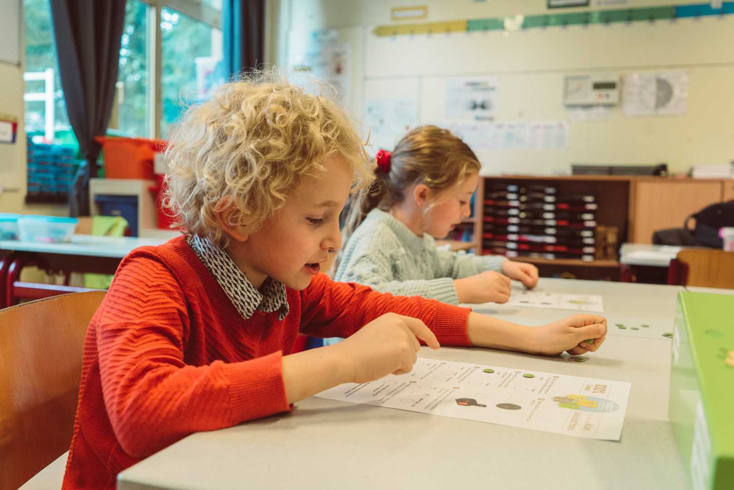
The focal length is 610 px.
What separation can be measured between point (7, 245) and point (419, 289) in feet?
5.93

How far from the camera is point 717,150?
14.6 feet

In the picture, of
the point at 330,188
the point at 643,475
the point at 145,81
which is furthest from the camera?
the point at 145,81

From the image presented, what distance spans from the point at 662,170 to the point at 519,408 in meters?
4.21

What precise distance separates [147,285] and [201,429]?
203 millimetres

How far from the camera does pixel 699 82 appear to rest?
446 cm

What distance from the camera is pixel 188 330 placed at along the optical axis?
2.45 ft

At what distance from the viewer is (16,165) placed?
11.1 feet

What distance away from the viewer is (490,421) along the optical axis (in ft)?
2.08

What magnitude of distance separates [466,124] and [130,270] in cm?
458

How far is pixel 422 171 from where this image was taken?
1.70m

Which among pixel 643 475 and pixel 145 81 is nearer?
pixel 643 475

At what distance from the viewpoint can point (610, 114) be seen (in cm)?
467

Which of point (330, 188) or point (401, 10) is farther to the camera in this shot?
point (401, 10)

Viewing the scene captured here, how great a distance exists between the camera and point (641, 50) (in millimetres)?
4574

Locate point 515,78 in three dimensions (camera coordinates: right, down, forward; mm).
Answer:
(1197, -1342, 4895)

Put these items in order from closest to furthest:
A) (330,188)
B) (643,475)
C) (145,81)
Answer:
(643,475) → (330,188) → (145,81)

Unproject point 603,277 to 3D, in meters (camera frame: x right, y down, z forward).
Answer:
(1.80, 0.25, 4.62)

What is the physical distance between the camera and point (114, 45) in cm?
392

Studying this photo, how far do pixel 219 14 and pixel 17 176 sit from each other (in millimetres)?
2623

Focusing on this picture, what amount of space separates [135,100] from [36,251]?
249cm

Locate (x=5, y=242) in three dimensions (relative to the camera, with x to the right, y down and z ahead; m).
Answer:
(-1.41, -0.01, 2.37)
